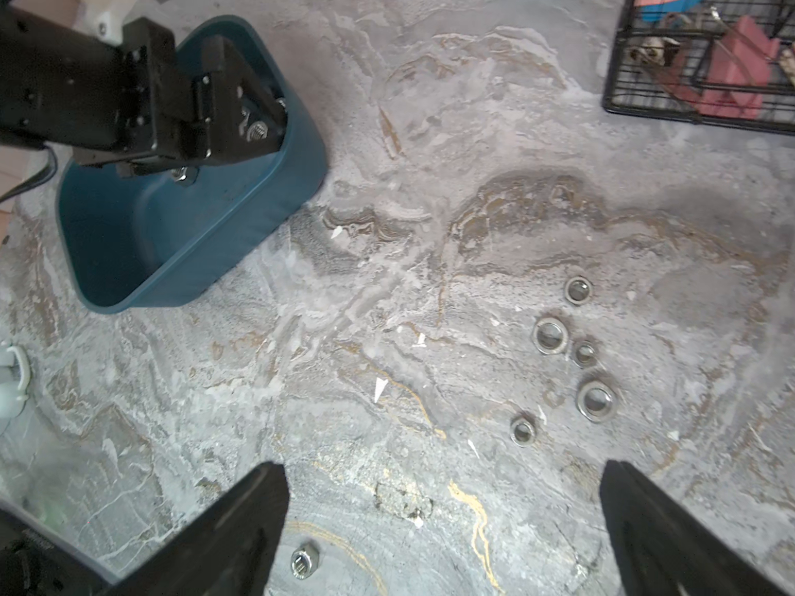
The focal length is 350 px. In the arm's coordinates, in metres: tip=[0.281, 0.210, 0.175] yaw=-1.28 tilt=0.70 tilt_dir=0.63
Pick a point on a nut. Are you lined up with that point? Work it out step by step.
Nut: at (550, 335)
Going straight down, the gripper lands at: (510, 401)
Error right in the image ≈ 0.030 m
Error up in the image ≈ 0.044 m
Image right, in the arm's axes = (cos(yaw), sin(yaw)) = (cos(-1.28), sin(-1.28)) = (0.287, -0.958)
Image up, in the arm's axes = (-sin(yaw), cos(yaw)) = (0.958, 0.287)
Move = error right × image right + error up × image up = 0.030 × (0.287, -0.958) + 0.044 × (0.958, 0.287) = (0.051, -0.016) m
Goal = tip + move = (0.281, 0.210) + (0.051, -0.016) = (0.332, 0.194) m
Distance to move = √(0.051² + (-0.016)²) = 0.053 m
Lined up (within 0.02 m)? 0.053 ≥ 0.02, so no
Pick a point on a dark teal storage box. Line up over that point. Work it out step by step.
Dark teal storage box: at (155, 237)
Going straight down, the gripper lands at: (510, 401)
Error right in the image ≈ -0.364 m
Error up in the image ≈ 0.142 m
Image right, in the arm's axes = (cos(yaw), sin(yaw)) = (cos(-1.28), sin(-1.28)) = (0.287, -0.958)
Image up, in the arm's axes = (-sin(yaw), cos(yaw)) = (0.958, 0.287)
Move = error right × image right + error up × image up = -0.364 × (0.287, -0.958) + 0.142 × (0.958, 0.287) = (0.032, 0.389) m
Goal = tip + move = (0.281, 0.210) + (0.032, 0.389) = (0.313, 0.599) m
Distance to move = √(0.032² + 0.389²) = 0.390 m
Lined up to begin with (within 0.02 m)? 0.390 ≥ 0.02, so no
